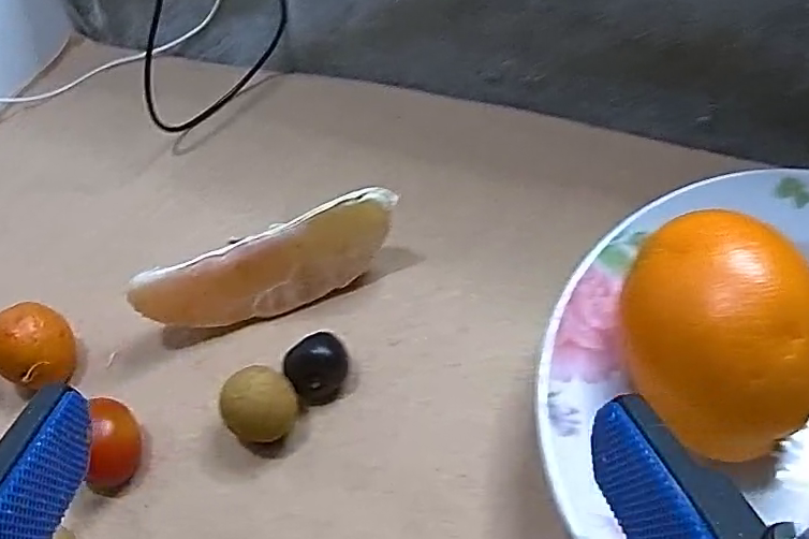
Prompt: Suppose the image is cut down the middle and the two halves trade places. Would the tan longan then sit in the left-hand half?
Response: no

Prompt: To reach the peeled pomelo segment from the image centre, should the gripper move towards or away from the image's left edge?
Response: towards

